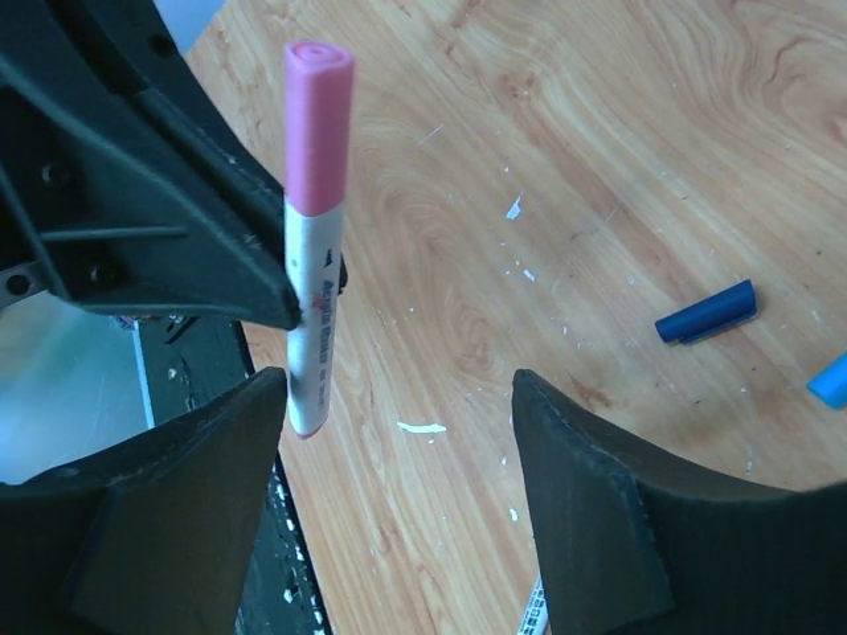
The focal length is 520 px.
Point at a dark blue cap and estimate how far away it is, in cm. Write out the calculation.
Position in the image: (731, 307)
Edge pixels: (701, 300), (715, 330)
Size in pixels = sqrt((715 - 701)^2 + (330 - 300)^2) = 33 px
Real size: about 1.4 cm
Distance = focal length * real size / size in pixels = 520 * 1.4 / 33 = 22.1 cm
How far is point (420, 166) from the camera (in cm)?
35.0
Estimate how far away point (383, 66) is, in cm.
39.8
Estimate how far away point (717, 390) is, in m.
0.220
